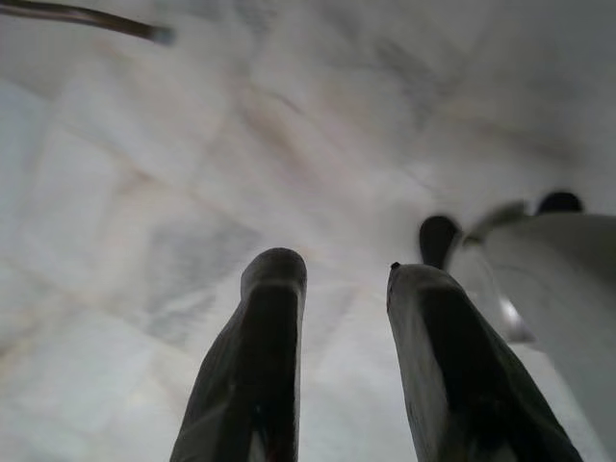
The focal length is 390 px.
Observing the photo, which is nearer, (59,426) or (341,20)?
(341,20)

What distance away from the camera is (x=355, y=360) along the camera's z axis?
2.076ft

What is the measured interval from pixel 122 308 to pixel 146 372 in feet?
0.40

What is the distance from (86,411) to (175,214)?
46.1 cm

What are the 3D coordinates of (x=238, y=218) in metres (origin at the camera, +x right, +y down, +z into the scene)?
(-0.118, -0.020, 0.631)

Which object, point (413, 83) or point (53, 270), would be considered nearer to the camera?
point (413, 83)

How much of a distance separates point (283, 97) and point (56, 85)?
0.50m

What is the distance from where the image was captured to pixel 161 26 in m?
0.62

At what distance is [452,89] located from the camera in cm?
57.8

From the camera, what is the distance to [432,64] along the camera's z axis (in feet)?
1.89

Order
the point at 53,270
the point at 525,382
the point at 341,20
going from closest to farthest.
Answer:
the point at 525,382 → the point at 341,20 → the point at 53,270

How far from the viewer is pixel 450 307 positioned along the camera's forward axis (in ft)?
0.23

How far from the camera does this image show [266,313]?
69mm

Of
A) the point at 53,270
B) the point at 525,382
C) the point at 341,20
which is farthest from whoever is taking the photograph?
the point at 53,270

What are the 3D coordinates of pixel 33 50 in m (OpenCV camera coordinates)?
(-0.554, -0.359, 0.778)

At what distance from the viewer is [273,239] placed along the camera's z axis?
24.77 inches

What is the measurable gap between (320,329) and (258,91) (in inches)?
15.29

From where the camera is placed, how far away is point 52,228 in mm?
748

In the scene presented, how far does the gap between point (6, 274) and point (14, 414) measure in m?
0.29

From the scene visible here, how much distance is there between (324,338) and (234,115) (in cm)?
38.4

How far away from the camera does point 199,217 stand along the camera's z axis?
63.9 centimetres

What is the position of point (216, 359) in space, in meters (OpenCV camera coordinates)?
(-0.016, 0.022, 0.066)

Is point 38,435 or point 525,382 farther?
point 38,435
